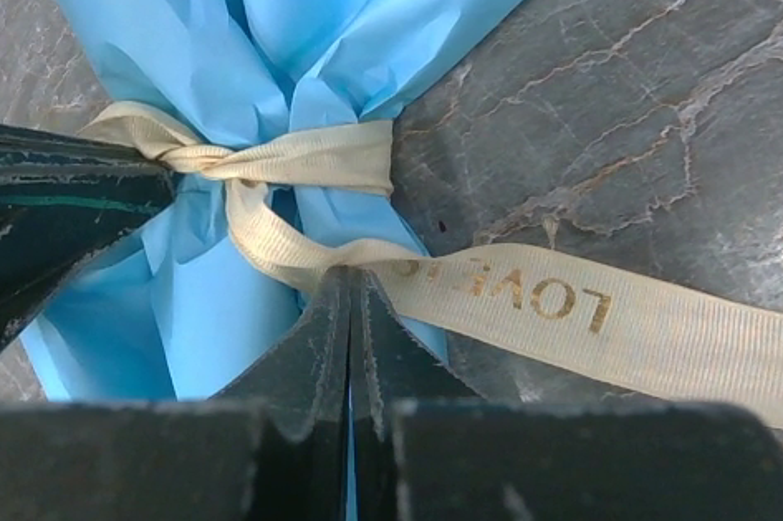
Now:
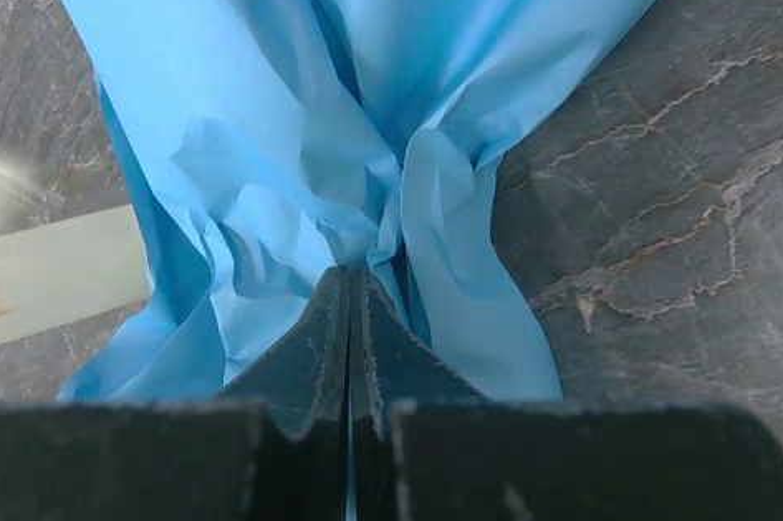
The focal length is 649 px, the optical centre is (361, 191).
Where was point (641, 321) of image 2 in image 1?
[601, 237]
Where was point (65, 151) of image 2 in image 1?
[48, 92]
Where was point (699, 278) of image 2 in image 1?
[656, 194]
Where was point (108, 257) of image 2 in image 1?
hidden
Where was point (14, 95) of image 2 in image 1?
out of view
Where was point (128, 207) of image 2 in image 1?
hidden
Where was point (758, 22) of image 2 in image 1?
out of view
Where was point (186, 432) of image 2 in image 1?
on the gripper
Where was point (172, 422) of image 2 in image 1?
on the gripper
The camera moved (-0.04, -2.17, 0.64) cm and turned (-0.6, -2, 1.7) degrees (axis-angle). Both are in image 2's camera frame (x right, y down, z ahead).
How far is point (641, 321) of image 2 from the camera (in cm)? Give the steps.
Match in image 1: (601, 237)
Lens distortion: small
Without the rotation = (601, 237) rotated by (0.6, 2, -1.7) degrees = (628, 223)
Disparity in y = 223 − 321 = -98 px
Pixels from centre = 223 − 191 = 32 px
Depth = (focal length × move down − pixels from centre × move ahead) ÷ disparity = (649 × (-2.17) − 32 × 0.64) ÷ (-98) = (-1408.33 − 20.48) ÷ (-98) = -1428.81 ÷ (-98) = 14.6 cm
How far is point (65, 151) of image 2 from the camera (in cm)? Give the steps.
Match in image 1: (48, 92)
Lens distortion: small
Without the rotation = (48, 92) rotated by (0.6, 2, -1.7) degrees = (72, 96)
Disparity in y = 96 − 151 = -55 px
Pixels from centre = 96 − 191 = -95 px
Depth = (focal length × move down − pixels from centre × move ahead) ÷ disparity = (649 × (-2.17) − (-95) × 0.64) ÷ (-55) = (-1408.33 − (-60.8)) ÷ (-55) = -1347.53 ÷ (-55) = 24.5 cm
